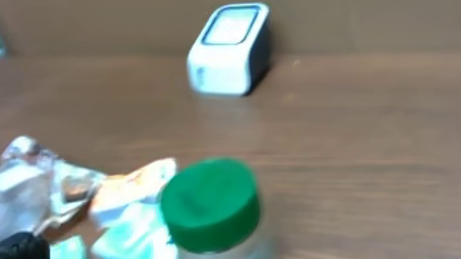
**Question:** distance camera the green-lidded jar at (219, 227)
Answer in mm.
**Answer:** 251 millimetres

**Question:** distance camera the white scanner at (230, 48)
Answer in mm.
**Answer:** 559 millimetres

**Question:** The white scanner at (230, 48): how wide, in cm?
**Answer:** 11.1 centimetres

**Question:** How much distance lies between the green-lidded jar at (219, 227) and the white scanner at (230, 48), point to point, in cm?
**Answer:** 34.0 centimetres

